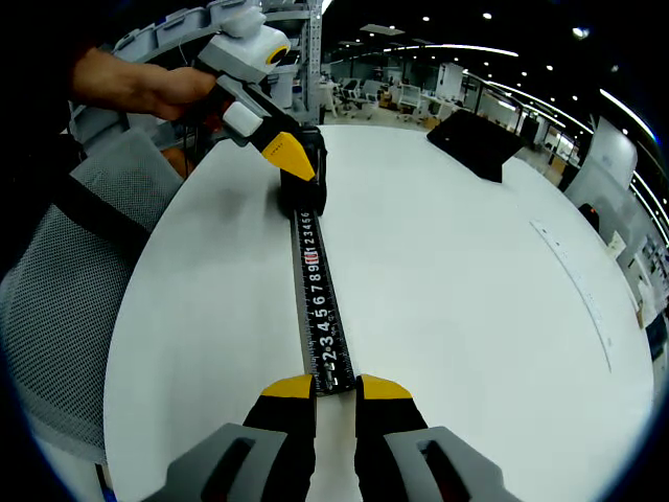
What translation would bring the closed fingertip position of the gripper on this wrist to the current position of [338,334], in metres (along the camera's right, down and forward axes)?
(-0.003, -0.021, 0.003)

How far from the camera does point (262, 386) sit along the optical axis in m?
0.117

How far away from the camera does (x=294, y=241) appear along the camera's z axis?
7.55 inches

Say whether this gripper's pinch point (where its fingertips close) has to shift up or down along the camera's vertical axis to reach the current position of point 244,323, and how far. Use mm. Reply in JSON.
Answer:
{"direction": "up", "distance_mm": 21}

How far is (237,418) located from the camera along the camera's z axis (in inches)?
3.98

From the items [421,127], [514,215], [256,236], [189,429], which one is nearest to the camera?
[189,429]

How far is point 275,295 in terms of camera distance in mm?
160

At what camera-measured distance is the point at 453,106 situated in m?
2.990

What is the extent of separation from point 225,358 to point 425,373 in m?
0.134

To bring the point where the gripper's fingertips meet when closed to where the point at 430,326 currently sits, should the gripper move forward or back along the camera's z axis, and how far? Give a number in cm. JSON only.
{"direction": "forward", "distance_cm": 2.4}

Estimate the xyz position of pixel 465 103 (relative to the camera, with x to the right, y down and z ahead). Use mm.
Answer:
(2924, -3704, 3373)

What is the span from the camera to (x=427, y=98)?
9.966 ft

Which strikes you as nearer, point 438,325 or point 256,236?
point 438,325

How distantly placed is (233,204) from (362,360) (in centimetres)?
21.7

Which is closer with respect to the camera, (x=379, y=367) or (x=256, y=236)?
(x=379, y=367)

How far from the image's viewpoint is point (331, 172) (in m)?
0.291

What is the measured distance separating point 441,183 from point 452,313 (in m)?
0.230

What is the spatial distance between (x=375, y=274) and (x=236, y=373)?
0.128 m

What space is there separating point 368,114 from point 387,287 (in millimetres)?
4213

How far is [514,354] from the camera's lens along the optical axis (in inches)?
5.16

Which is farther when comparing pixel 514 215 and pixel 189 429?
pixel 514 215

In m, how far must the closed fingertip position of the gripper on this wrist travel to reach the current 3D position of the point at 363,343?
0.022

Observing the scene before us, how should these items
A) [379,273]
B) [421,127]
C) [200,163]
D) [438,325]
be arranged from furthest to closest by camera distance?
[421,127], [200,163], [379,273], [438,325]

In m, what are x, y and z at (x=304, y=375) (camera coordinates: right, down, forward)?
(-0.016, 0.053, 0.098)

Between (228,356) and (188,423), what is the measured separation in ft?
0.194

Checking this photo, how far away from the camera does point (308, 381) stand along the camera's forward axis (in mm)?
93

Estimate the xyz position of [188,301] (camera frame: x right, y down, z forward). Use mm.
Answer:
(-121, 29, 150)
